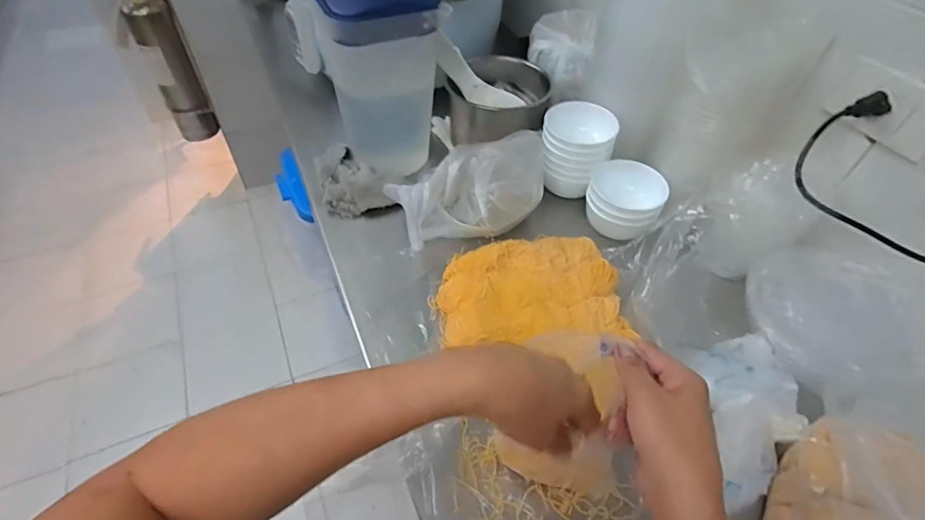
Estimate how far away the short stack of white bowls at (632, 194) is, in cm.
65.8
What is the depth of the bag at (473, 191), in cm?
64.7
